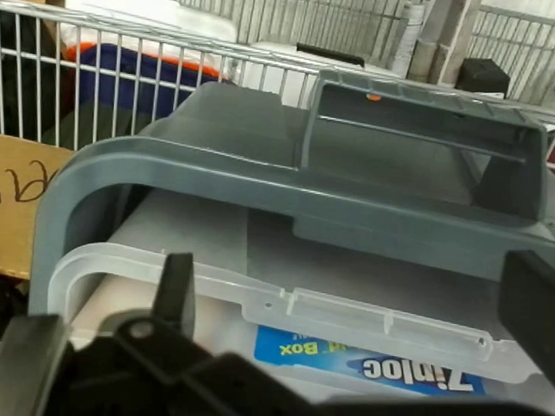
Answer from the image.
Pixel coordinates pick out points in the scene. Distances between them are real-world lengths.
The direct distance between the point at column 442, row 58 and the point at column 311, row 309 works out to 86.3 cm.
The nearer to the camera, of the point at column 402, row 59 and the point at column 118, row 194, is the point at column 118, row 194.
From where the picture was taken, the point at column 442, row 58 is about 106.1 cm away.
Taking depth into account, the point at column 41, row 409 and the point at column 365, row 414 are 5.1 cm apart.
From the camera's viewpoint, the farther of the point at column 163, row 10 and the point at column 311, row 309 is the point at column 163, row 10.
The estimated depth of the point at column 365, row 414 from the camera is 9.0 cm.
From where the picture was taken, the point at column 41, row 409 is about 8.6 cm away.
